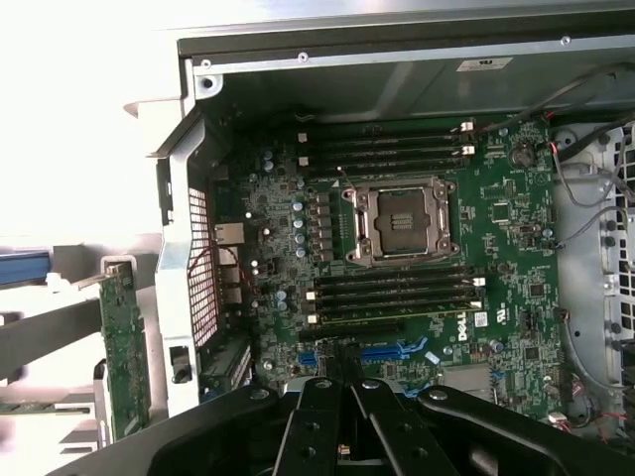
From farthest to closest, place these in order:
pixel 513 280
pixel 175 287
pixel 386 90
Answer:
1. pixel 513 280
2. pixel 386 90
3. pixel 175 287

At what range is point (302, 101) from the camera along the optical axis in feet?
0.967

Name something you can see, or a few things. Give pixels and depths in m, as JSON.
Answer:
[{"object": "gpu", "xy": [123, 342], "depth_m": 0.310}, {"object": "empty CPU socket", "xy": [401, 223], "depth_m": 0.348}]

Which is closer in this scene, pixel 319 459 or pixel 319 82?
pixel 319 459

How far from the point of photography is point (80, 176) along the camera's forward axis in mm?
367

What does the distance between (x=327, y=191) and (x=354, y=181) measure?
2.5cm

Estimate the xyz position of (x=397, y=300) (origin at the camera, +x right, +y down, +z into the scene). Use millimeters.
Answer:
(73, 52, 351)

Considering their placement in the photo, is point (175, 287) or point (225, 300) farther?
point (225, 300)

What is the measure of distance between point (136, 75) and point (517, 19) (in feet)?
0.654

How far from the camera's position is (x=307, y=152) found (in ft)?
1.105

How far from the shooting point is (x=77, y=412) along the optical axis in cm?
34.2

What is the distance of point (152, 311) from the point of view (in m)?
0.366

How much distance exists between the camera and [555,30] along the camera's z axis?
207 millimetres

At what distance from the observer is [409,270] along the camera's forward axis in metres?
0.351

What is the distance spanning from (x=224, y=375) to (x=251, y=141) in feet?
0.655

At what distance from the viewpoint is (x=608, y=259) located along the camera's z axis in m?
0.368

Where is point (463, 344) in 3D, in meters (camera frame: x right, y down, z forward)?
(0.135, 0.093, 0.356)

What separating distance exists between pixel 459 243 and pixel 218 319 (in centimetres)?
22.1
